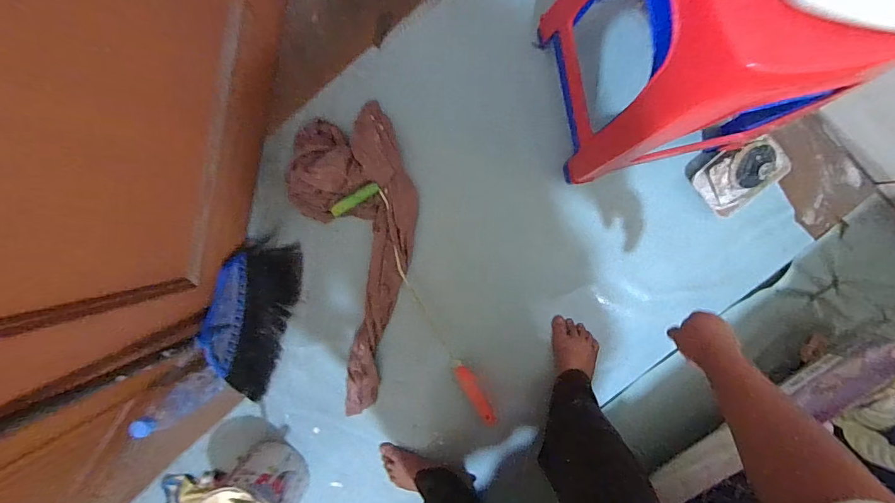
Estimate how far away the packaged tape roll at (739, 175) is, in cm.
84.8
